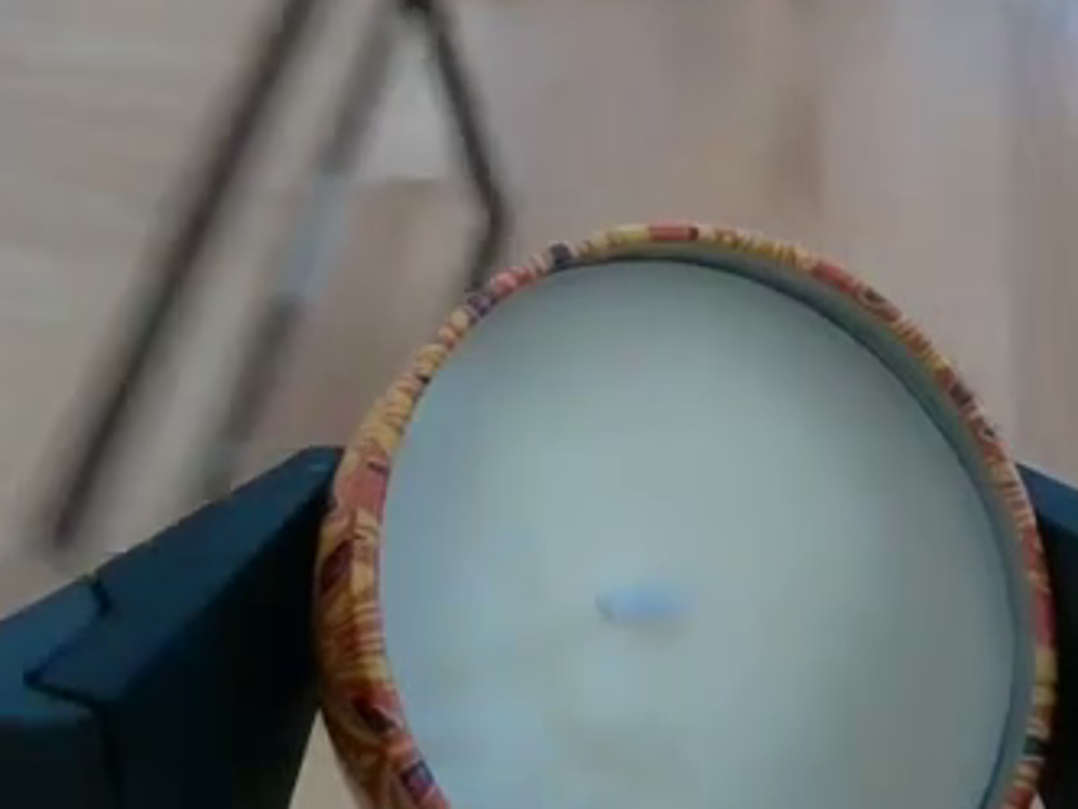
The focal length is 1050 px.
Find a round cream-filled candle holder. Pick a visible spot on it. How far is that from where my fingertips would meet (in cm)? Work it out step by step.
Where the fingertips would meet: at (649, 499), depth ≈ 11.0 cm
Round cream-filled candle holder: at (689, 618), depth ≈ 7.7 cm
Ahead = object depth - fingertip depth = 7.7 - 11.0 = -3.3 cm
Right of the fingertips ≈ 0.0 cm
Down from the fingertips ≈ 0.3 cm
Total distance = sqrt(ahead^2 + right^2 + down^2) = sqrt((-3.3)^2 + 0.0^2 + 0.3^2) = 3.3 cm
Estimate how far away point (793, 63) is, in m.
0.47
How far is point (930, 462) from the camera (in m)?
0.09
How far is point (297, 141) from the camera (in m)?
0.28
